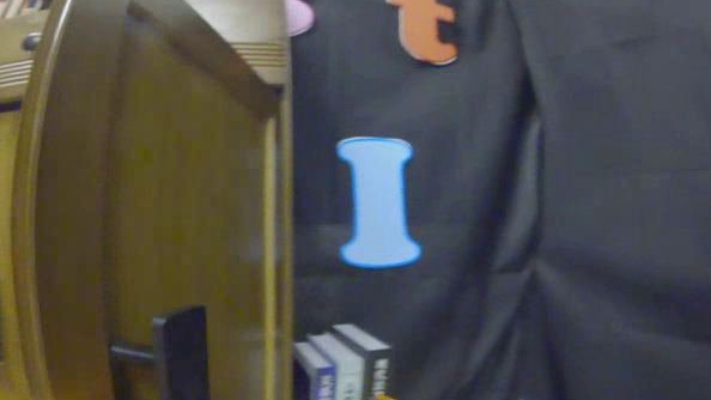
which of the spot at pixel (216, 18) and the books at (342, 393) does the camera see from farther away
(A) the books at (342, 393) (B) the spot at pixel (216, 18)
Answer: A
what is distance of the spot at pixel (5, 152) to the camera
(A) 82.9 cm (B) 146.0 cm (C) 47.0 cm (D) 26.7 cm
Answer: D
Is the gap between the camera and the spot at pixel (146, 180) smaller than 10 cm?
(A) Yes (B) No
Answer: B
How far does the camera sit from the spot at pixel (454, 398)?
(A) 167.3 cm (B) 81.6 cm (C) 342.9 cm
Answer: B
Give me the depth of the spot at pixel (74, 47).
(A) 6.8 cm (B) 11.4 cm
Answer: B
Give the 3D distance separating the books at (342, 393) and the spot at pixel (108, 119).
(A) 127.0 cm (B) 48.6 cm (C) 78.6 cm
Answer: B
